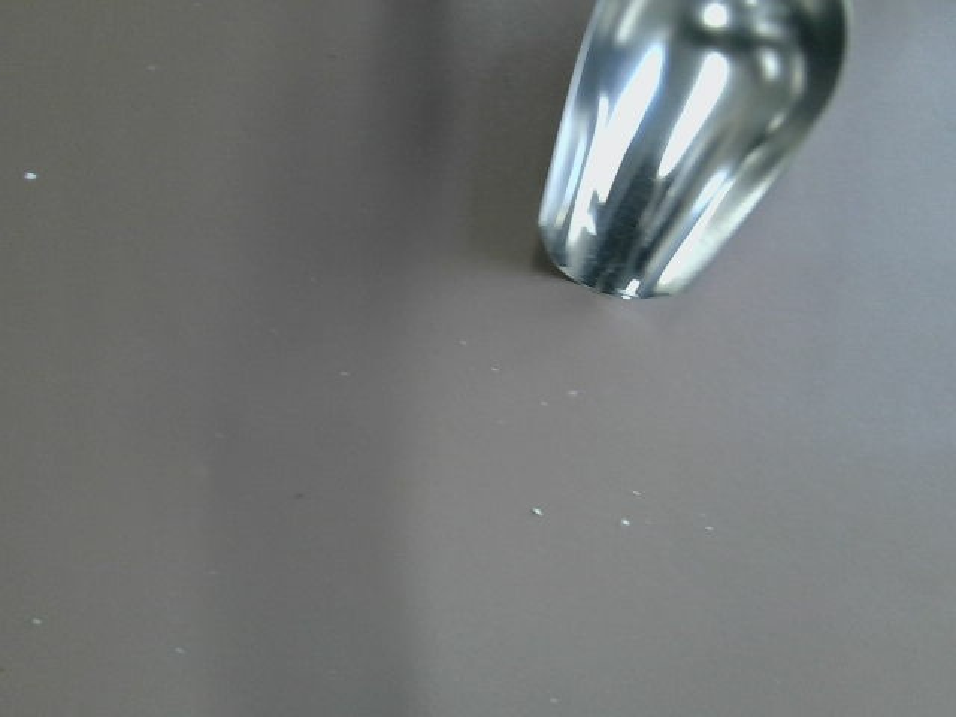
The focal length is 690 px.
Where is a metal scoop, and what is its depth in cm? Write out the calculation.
Pixel: (695, 97)
Endpoints: (566, 107), (787, 162)
Size in the image = √((787 - 566)² + (162 - 107)²) = 228 px
Real size ≈ 9.3 cm
Distance from the camera = focal length × real size / size in the image = 690 × 9.3 / 228 = 28.1 cm
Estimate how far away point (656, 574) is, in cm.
31.5
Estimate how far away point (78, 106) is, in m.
0.303
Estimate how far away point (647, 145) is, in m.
0.284
